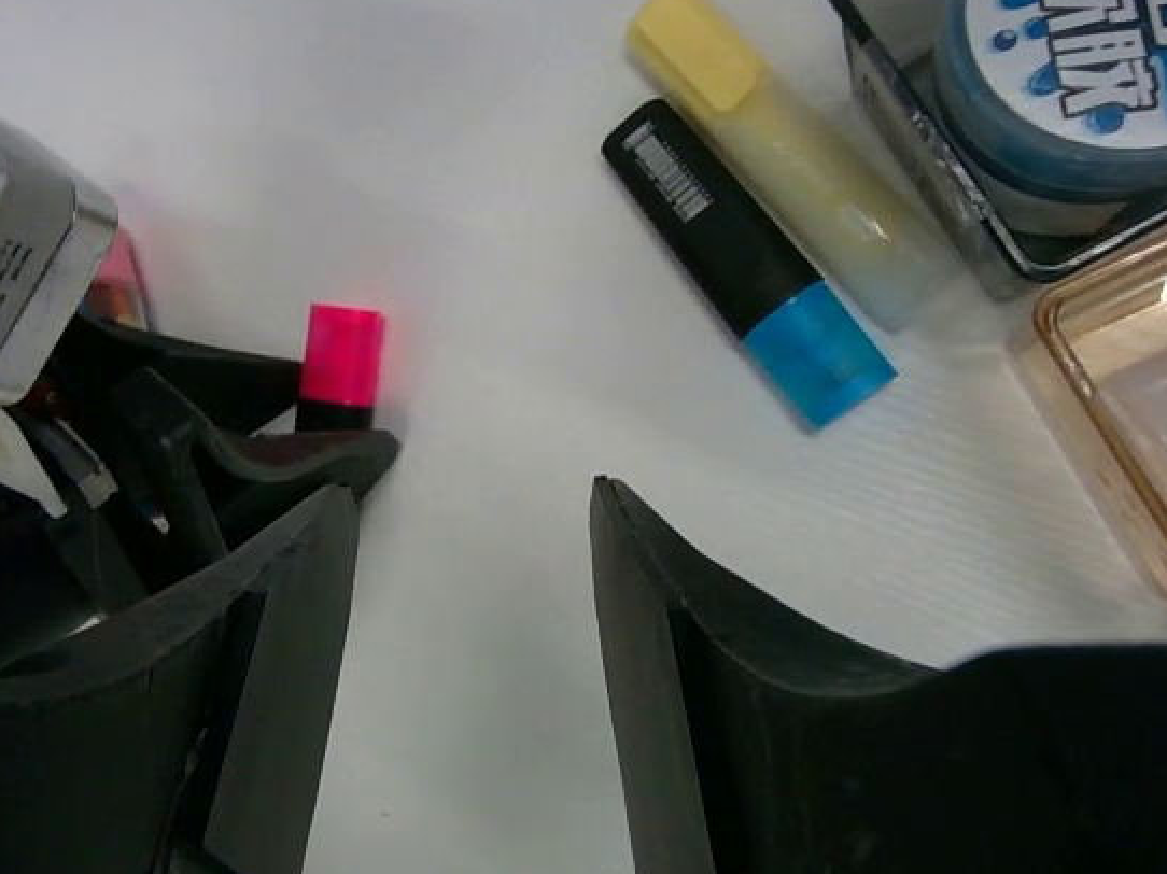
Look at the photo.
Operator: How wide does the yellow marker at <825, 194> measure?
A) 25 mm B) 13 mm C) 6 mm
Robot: A)
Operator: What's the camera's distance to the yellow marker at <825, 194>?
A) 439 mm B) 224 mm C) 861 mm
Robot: B)
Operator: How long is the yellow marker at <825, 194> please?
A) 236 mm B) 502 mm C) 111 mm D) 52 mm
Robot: C)
